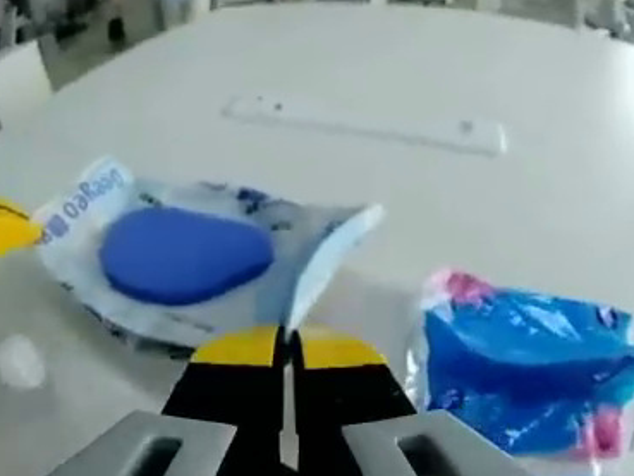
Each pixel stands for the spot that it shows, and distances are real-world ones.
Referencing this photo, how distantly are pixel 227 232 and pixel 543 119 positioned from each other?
33.7cm

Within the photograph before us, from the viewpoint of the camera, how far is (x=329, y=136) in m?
0.326

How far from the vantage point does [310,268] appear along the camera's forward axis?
147 millimetres

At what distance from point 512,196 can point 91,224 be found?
0.992 ft

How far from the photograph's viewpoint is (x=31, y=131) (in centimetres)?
41.8

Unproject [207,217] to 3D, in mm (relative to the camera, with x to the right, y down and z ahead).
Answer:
(-65, -11, 210)

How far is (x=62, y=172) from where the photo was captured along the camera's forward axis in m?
0.325

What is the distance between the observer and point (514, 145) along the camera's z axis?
292 millimetres

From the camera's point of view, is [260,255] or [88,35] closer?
[260,255]

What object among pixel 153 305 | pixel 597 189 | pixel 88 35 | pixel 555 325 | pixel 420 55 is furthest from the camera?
pixel 88 35

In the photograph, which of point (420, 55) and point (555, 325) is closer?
point (555, 325)

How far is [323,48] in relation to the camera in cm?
50.8

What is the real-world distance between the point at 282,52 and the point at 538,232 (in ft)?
1.502

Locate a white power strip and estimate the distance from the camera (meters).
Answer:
(358, 124), 0.337 meters

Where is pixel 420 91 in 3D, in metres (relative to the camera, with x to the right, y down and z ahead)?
(0.119, -0.160, 0.376)

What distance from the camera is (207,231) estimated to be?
0.659 ft

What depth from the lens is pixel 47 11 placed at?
10.037 feet

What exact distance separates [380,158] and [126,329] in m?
0.228
